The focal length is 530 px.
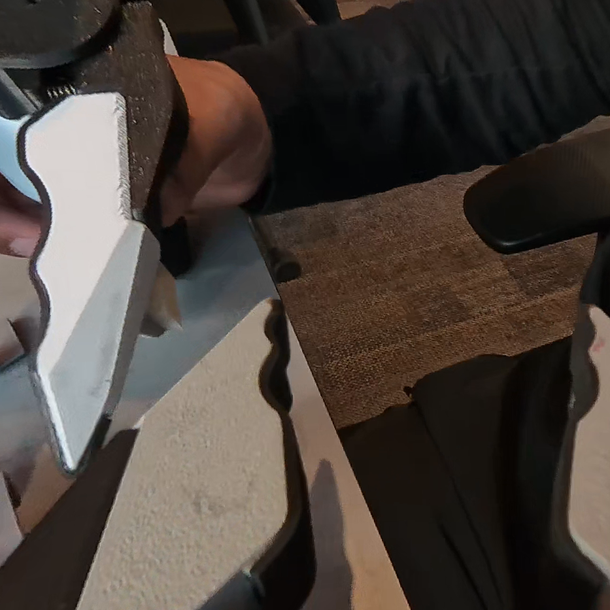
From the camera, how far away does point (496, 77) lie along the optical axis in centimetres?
28.8

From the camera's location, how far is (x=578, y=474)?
0.070 m

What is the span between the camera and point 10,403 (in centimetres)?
23.7

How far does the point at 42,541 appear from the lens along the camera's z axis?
0.258 ft

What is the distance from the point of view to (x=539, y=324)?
3.602ft

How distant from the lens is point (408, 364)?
1055 mm

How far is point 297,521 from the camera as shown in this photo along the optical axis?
0.240ft

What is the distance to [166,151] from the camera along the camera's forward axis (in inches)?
6.46

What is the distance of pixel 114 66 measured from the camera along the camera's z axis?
6.82 inches
